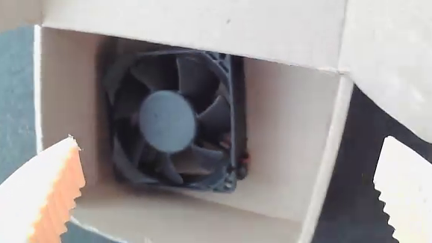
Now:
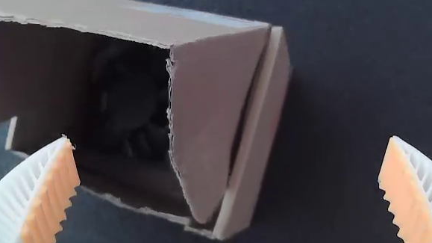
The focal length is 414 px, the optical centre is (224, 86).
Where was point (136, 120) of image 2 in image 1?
[175, 142]
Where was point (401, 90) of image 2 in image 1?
out of view
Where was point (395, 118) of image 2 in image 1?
out of view
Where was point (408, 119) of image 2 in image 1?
out of view
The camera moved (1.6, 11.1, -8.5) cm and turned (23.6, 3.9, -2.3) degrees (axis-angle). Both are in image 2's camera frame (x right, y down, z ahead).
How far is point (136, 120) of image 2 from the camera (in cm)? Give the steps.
In image 1: (175, 142)
Lens distortion: small
Corrected for the turn = (175, 142) rotated by (-23.6, -3.9, 2.3) degrees = (129, 337)
Disparity in y = 337 - 120 = 217 px
Pixels from centre = 337 - 86 = 251 px
Depth = (focal length · move down - pixels from centre · move ahead) / disparity = (414 · 11.1 - 251 · (-8.5)) / 217 = (4595.4 - (-2133.5)) / 217 = 6728.9 / 217 = 31.0 cm
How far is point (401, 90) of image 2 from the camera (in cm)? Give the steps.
In image 1: out of view, so can't triangulate
Estimated depth ≈ 30.1 cm
